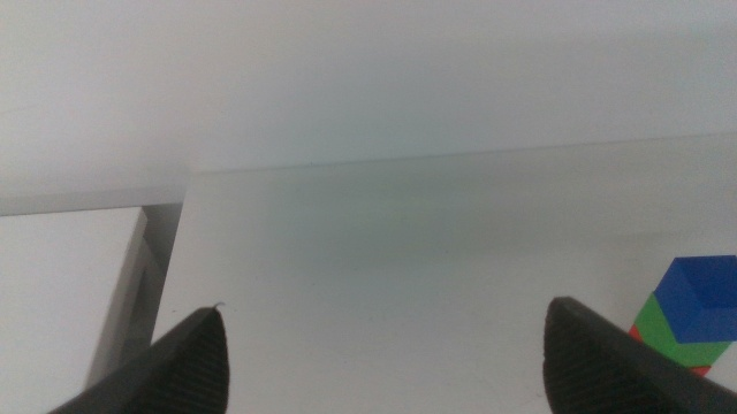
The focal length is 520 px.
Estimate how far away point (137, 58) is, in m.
0.611
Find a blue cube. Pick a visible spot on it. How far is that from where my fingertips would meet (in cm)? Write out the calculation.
Where the fingertips would meet: at (385, 342), depth: about 11.9 cm
Blue cube: at (697, 288), depth: about 39.8 cm
Forward = object depth - fingertip depth = 39.8 - 11.9 = 27.9 cm
Right of the fingertips: about 24.6 cm
Down from the fingertips: about 3.1 cm
Straight-line distance = sqrt(forward^2 + right^2 + down^2) = sqrt(27.9^2 + 24.6^2 + 3.1^2) = 37.3 cm
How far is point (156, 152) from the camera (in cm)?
71.4
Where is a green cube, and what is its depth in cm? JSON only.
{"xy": [697, 354], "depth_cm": 44.5}
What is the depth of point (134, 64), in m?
0.618
